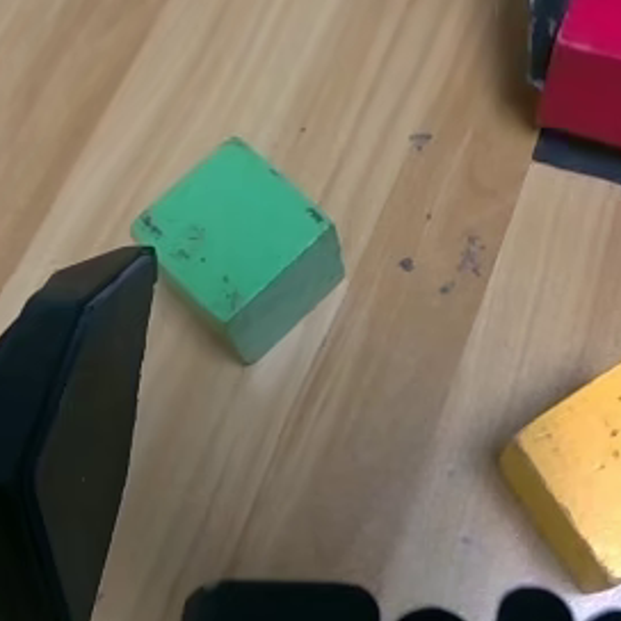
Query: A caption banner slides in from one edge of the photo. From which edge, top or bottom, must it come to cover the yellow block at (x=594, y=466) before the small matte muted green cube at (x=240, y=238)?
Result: bottom
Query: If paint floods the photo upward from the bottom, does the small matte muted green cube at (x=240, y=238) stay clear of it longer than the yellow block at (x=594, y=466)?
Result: yes
